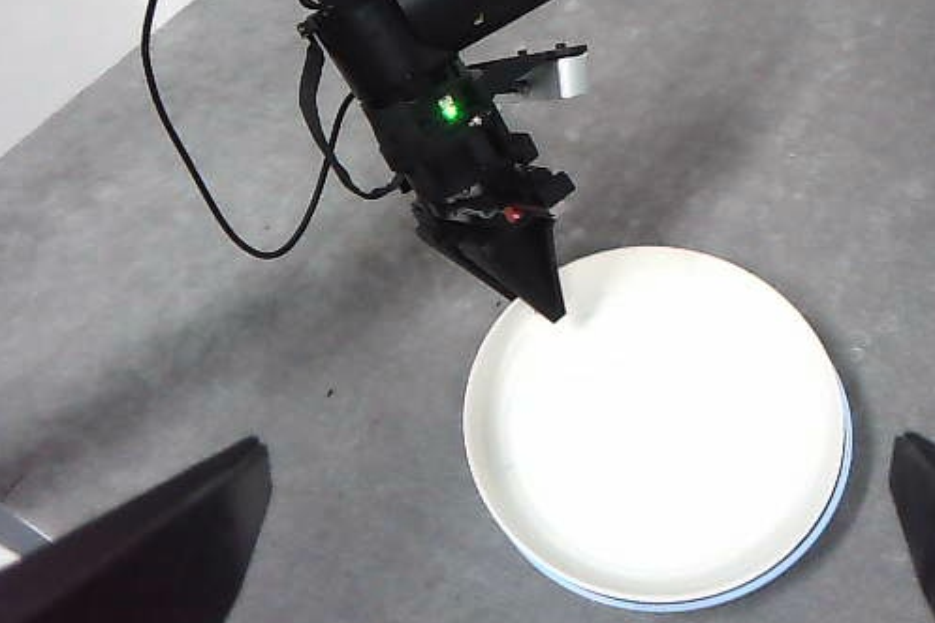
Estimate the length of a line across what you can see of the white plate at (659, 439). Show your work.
Real size ≈ 20.0 cm
Edge pixels: (508, 535), (807, 325)
Size in the image = √((807 - 508)² + (535 - 325)²) = 365 px
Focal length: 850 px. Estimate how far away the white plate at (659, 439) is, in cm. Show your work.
Distance from the camera = focal length × real size / size in the image = 850 × 20.0 / 365 = 46.6 cm
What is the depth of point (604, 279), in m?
0.531
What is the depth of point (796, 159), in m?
0.600
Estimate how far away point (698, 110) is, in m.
0.651
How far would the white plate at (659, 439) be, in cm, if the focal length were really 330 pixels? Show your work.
Distance from the camera = focal length × real size / size in the image = 330 × 20.0 / 365 = 18.1 cm
